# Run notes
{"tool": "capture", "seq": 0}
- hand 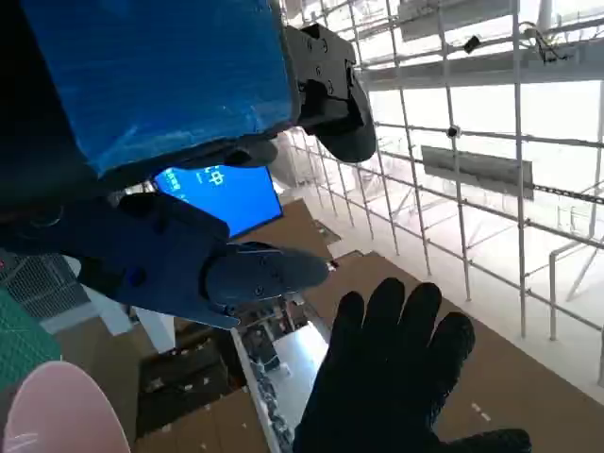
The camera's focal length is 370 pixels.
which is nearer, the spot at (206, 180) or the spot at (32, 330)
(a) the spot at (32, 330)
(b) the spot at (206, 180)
(a) the spot at (32, 330)
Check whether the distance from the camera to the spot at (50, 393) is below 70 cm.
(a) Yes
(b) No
(a) Yes
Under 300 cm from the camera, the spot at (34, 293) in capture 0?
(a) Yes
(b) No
(a) Yes
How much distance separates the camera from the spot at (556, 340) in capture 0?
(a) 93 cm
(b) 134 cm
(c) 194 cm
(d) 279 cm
(d) 279 cm
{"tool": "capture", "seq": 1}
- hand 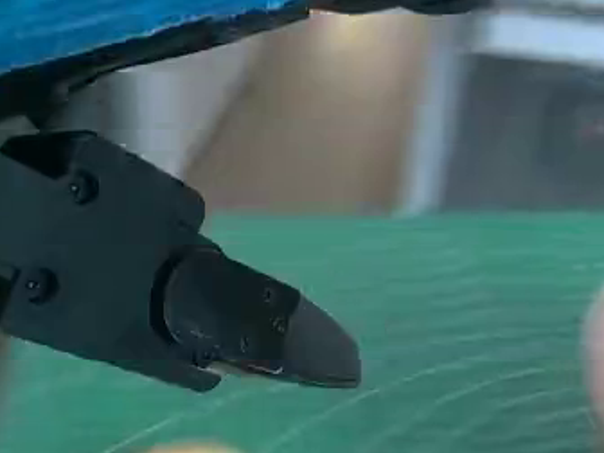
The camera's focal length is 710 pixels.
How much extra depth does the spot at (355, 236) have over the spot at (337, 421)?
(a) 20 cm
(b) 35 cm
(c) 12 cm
(c) 12 cm
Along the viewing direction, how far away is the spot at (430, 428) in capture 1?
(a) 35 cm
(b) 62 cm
(a) 35 cm
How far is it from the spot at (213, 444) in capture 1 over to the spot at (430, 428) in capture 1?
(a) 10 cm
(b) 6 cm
(a) 10 cm
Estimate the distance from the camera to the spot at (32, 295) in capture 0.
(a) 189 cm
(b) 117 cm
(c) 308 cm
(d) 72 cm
(b) 117 cm
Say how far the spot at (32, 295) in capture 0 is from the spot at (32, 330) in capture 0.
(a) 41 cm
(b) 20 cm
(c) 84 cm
(c) 84 cm
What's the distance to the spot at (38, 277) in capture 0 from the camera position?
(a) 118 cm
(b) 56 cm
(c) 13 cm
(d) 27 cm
(a) 118 cm
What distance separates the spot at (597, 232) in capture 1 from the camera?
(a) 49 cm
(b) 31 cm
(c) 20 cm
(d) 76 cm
(a) 49 cm
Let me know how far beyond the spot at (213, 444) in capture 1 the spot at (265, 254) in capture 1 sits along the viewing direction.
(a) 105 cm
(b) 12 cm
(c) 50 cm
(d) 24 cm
(b) 12 cm
